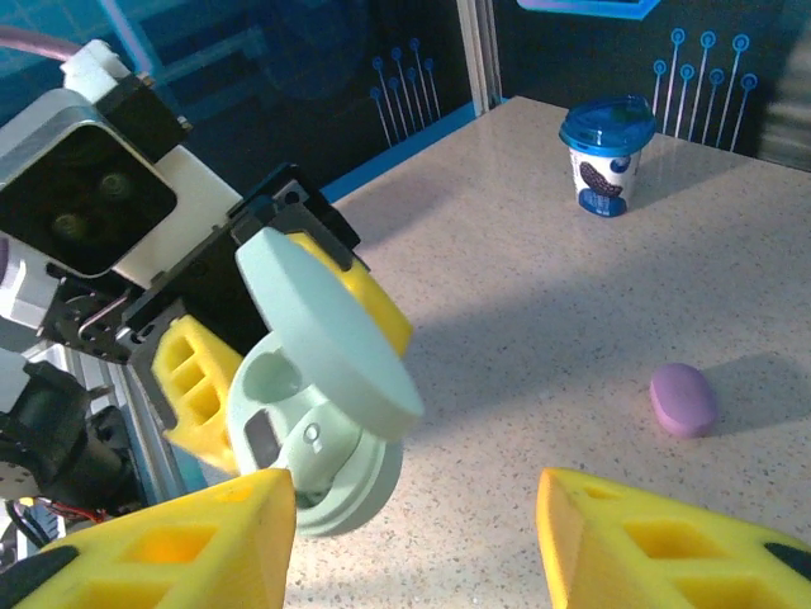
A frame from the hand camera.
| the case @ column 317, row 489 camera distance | 110 mm |
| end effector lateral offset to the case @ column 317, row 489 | left by 21 mm |
